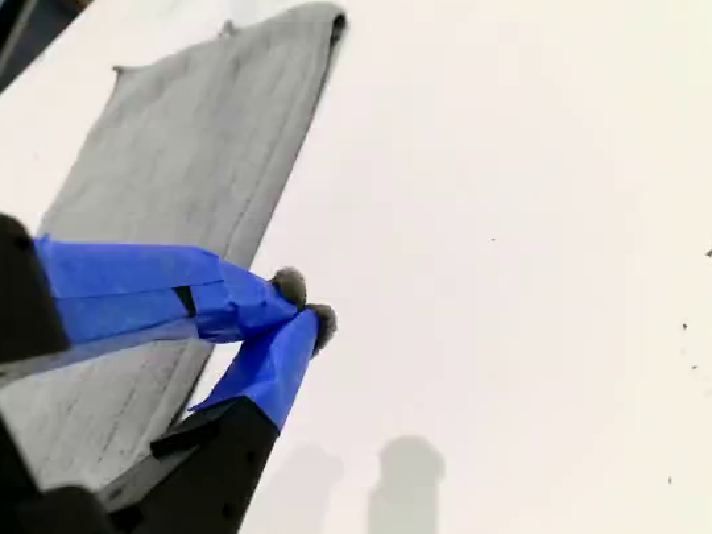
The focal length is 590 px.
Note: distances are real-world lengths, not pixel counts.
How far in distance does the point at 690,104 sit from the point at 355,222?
0.118 m

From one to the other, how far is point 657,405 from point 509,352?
4.1 cm

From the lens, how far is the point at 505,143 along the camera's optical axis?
0.669 ft

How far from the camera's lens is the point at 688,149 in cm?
16.4

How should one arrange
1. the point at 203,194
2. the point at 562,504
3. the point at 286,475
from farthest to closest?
the point at 203,194, the point at 286,475, the point at 562,504

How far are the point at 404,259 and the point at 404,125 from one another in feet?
0.198

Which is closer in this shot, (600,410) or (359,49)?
(600,410)

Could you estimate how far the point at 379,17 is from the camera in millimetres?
277

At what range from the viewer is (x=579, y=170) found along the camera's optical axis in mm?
182

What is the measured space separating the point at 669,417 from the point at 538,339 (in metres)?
0.038

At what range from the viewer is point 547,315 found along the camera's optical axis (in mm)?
171

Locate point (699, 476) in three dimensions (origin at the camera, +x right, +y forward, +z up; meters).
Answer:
(0.077, 0.136, -0.047)

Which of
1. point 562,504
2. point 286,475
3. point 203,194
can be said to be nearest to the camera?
point 562,504

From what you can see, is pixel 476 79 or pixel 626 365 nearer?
pixel 626 365

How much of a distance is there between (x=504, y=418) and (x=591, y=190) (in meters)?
0.072

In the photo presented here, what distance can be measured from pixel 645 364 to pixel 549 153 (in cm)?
7.4

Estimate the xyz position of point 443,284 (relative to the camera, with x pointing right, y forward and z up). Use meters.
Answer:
(0.029, 0.197, -0.006)

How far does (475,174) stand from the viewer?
0.207 meters

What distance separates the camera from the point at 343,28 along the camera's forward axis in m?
0.288

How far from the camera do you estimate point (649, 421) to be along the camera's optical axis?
0.146 meters

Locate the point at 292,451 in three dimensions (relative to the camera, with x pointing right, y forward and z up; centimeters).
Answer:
(-2.2, 21.0, -6.5)

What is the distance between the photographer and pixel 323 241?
0.240 meters

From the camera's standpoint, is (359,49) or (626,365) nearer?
(626,365)
